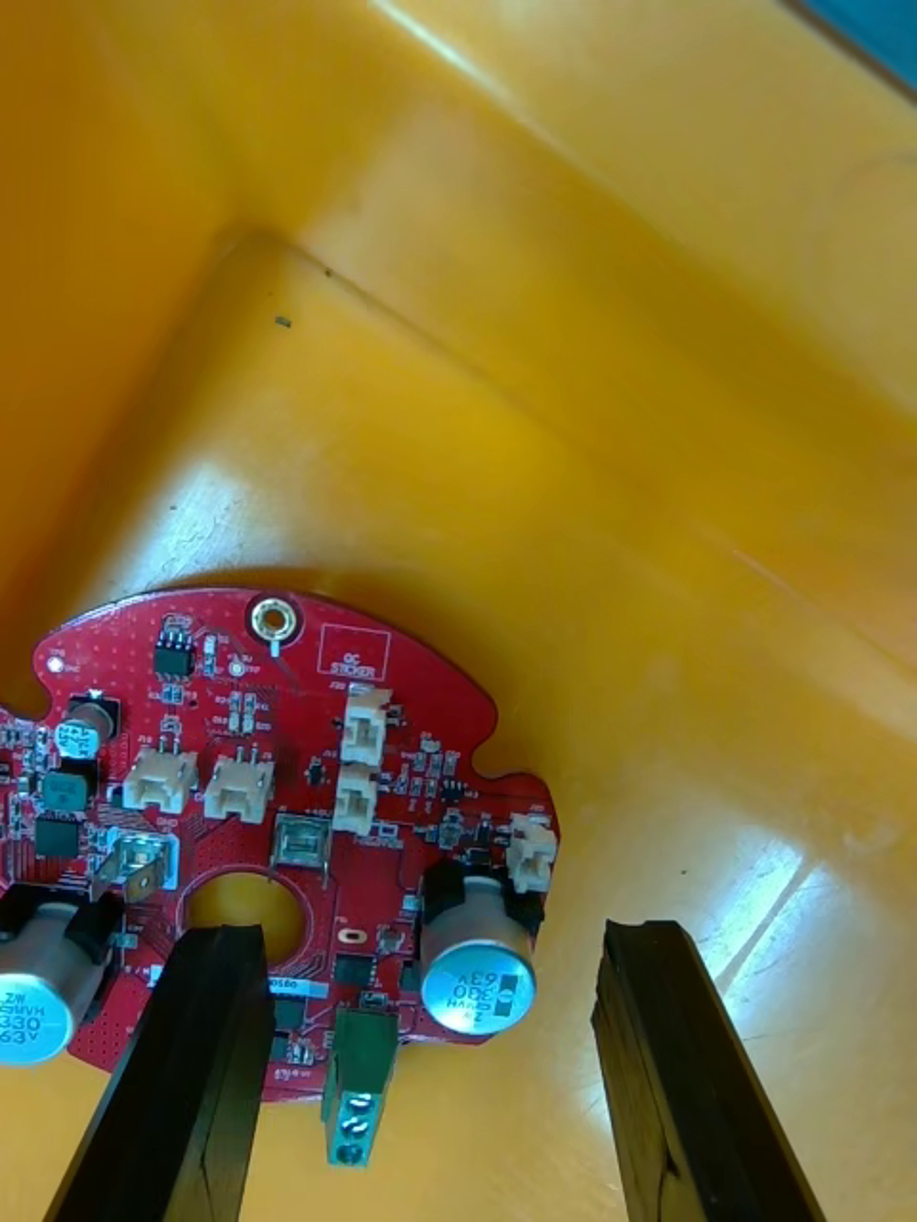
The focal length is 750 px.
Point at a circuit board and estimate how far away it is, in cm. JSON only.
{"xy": [224, 732], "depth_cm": 10.6}
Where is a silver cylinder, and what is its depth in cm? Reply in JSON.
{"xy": [476, 965], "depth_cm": 10.0}
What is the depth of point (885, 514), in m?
0.075
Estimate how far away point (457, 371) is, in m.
0.112
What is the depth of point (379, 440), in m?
0.113
